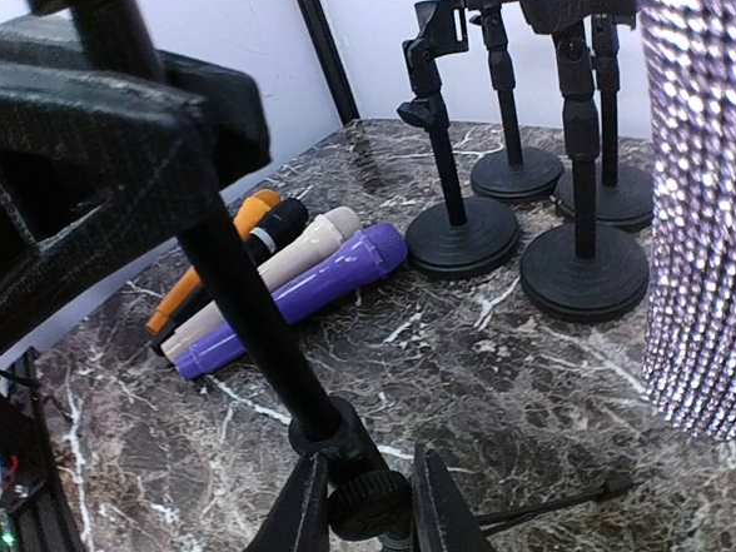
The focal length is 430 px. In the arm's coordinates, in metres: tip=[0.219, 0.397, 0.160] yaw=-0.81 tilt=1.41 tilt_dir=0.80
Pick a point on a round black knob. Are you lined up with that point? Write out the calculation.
Round black knob: at (372, 505)
Going straight down, the gripper lands at: (369, 470)
Gap right in the image: about 0.001 m
Gap up in the image: about -0.011 m
Image right, in the arm's axes = (cos(yaw), sin(yaw)) = (cos(-0.81), sin(-0.81)) = (0.689, -0.724)
Image up, in the arm's axes = (-sin(yaw), cos(yaw)) = (0.724, 0.689)
Move = gap right * image right + gap up * image up = 0.001 * (0.689, -0.724) + (-0.011) * (0.724, 0.689) = (-0.007, -0.008) m
New position = tip + move = (0.219, 0.397) + (-0.007, -0.008) = (0.212, 0.389) m
Length of the move = sqrt((-0.007)^2 + (-0.008)^2) = 0.011 m
Lined up (within 0.02 m)? 0.011 < 0.02, so yes
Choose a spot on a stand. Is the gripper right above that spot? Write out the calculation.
Stand: at (461, 238)
Going straight down, the gripper lands at: (369, 470)
Gap right in the image: about 0.049 m
Gap up in the image: about 0.269 m
Image right, in the arm's axes = (cos(yaw), sin(yaw)) = (cos(-0.81), sin(-0.81)) = (0.689, -0.724)
Image up, in the arm's axes = (-sin(yaw), cos(yaw)) = (0.724, 0.689)
Move = gap right * image right + gap up * image up = 0.049 * (0.689, -0.724) + 0.269 * (0.724, 0.689) = (0.229, 0.150) m
New position = tip + move = (0.219, 0.397) + (0.229, 0.150) = (0.448, 0.547) m
Length of the move = sqrt(0.229^2 + 0.150^2) = 0.274 m
Lined up (within 0.02 m)? 0.274 >= 0.02, so no
